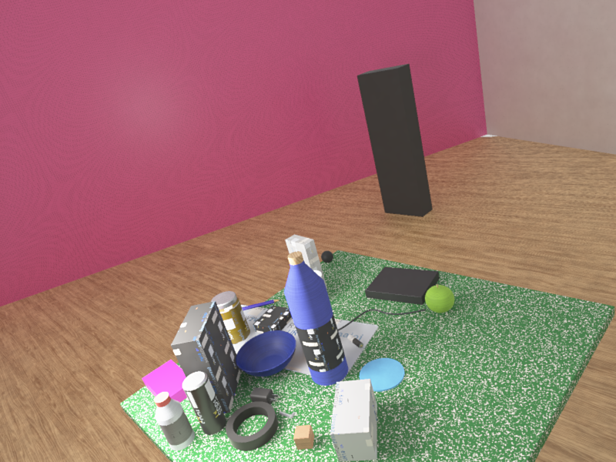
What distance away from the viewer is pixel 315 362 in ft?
3.200

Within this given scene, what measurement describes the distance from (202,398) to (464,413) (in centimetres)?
51.4

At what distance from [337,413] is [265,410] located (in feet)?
0.643

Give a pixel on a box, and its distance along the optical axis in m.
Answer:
(402,285), 1.248 m

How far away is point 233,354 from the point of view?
43.24 inches

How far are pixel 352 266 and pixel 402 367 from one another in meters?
0.524

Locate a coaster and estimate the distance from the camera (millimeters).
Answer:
[383,373], 984 millimeters

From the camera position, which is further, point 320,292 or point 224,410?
point 224,410

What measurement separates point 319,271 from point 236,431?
506mm

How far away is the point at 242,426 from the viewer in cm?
95.2

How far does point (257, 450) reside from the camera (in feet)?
2.908

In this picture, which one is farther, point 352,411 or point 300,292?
point 300,292

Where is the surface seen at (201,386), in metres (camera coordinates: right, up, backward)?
(-0.216, -0.315, -0.906)

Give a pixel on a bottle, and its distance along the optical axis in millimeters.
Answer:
[315,323], 932 millimeters

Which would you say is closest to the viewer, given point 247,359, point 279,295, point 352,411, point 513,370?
point 352,411

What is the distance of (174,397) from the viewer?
106.2 centimetres

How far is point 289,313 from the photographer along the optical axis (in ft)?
4.145

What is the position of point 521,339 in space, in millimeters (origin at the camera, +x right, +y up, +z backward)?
(466, -238, -975)

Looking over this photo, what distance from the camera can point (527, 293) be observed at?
1115 mm

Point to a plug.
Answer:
[263, 395]

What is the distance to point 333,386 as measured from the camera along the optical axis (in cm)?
99.4
